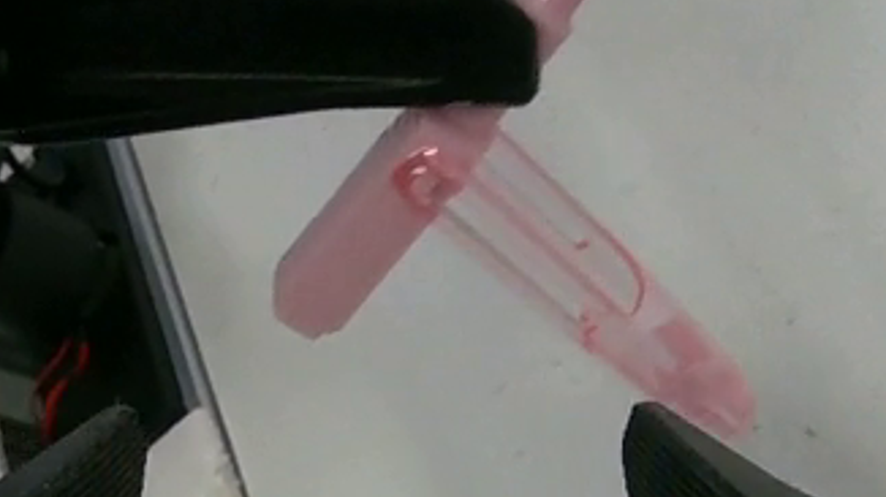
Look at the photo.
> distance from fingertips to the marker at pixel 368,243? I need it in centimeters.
3.0 cm
